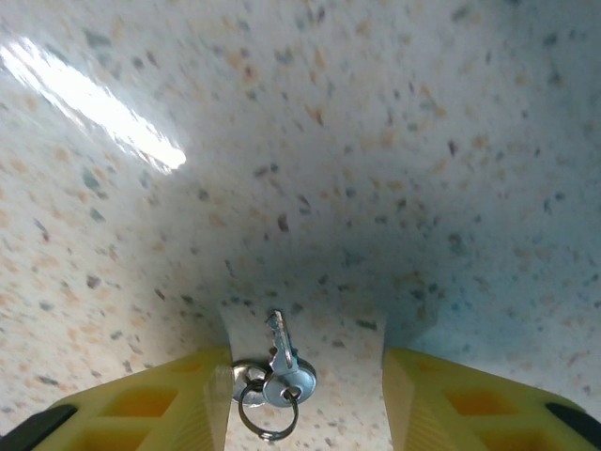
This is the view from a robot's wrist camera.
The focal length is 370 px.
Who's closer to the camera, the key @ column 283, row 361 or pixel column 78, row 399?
pixel column 78, row 399
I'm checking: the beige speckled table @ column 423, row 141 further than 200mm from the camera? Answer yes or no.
no
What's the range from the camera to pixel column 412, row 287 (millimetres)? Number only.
84
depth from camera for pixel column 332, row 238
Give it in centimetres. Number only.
7.8
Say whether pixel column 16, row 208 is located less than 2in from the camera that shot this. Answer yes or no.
no
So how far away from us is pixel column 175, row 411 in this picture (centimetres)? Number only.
6.3
